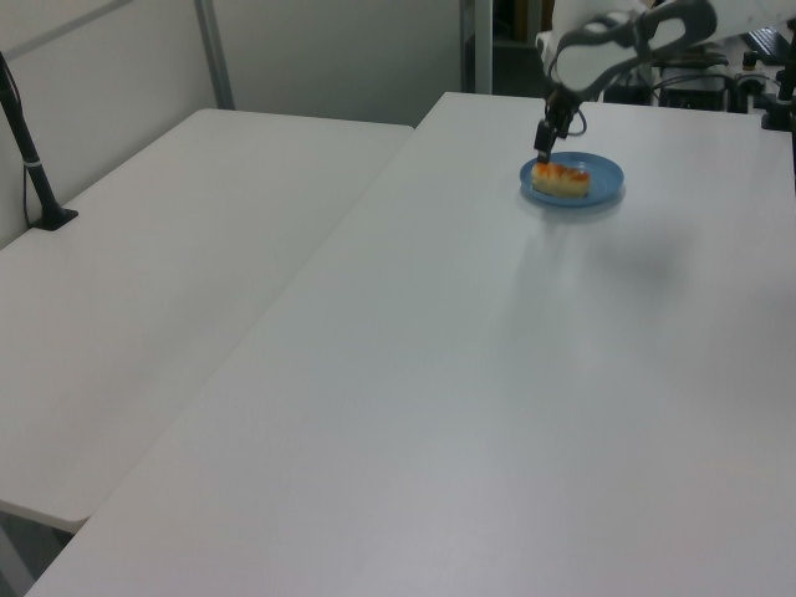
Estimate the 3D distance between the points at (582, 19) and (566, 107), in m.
0.171
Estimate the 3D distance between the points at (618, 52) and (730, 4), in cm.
15.5
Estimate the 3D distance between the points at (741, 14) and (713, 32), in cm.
3.9
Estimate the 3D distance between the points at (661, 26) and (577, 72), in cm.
14.1
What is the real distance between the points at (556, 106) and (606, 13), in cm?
19.2
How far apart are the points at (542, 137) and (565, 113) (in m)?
0.061
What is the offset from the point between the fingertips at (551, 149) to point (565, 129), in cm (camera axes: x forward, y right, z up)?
0.1, 2.6, 3.8
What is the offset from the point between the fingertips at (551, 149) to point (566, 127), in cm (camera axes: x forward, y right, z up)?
-0.4, 2.7, 4.1
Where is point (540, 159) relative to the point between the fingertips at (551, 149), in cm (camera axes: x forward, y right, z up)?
-3.5, -2.8, -2.5
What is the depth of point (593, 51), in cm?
107.9
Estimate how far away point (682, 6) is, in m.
0.970
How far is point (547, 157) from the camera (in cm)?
138.8
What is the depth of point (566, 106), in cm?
130.4
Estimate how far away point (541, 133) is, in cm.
132.8
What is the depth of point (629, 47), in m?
1.039
